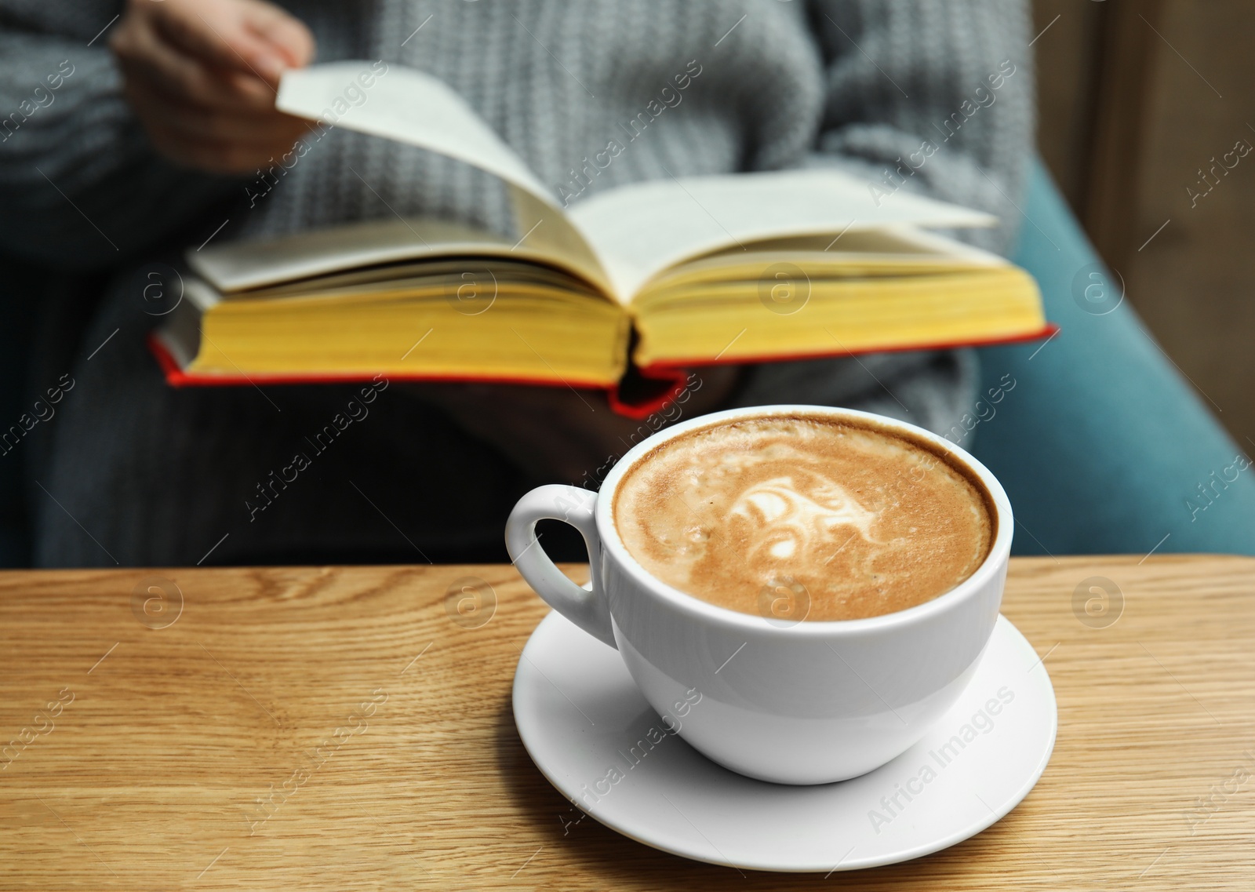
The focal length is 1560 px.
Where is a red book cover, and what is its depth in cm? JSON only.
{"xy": [625, 391], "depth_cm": 54.0}
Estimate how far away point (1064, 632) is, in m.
0.435
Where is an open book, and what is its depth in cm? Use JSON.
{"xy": [579, 269], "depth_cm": 50.1}
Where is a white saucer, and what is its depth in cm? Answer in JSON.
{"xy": [762, 813], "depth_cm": 36.5}
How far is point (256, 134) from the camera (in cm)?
58.0
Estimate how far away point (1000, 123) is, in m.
0.681
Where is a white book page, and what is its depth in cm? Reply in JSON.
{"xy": [740, 215], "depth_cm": 55.5}
